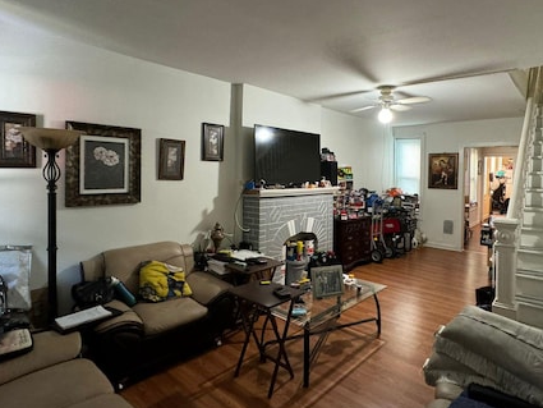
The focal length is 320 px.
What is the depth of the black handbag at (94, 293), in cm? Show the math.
Endpoints: (71, 297), (112, 289)
Actual size ≈ 32.2 cm
Size in pixels = √((112 − 71)² + (297 − 289)²) = 42 px
Distance from the camera = focal length × actual size / size in pixels = 320 × 32.2 / 42 = 245.3 cm
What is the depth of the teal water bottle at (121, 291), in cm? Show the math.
Endpoints: (109, 278), (134, 305)
Actual size ≈ 29.9 cm
Size in pixels = √((134 − 109)² + (305 − 278)²) = 37 px
Distance from the camera = focal length × actual size / size in pixels = 320 × 29.9 / 37 = 258.6 cm
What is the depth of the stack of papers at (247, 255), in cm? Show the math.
Endpoints: (230, 255), (264, 255)
Actual size ≈ 36.4 cm
Size in pixels = 264 − 230 = 34 px
Distance from the camera = focal length × actual size / size in pixels = 320 × 36.4 / 34 = 342.6 cm
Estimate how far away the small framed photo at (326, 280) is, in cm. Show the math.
Endpoints: (326, 265), (326, 298)
Actual size ≈ 27.3 cm
Size in pixels = 298 − 265 = 33 px
Distance from the camera = focal length × actual size / size in pixels = 320 × 27.3 / 33 = 264.7 cm
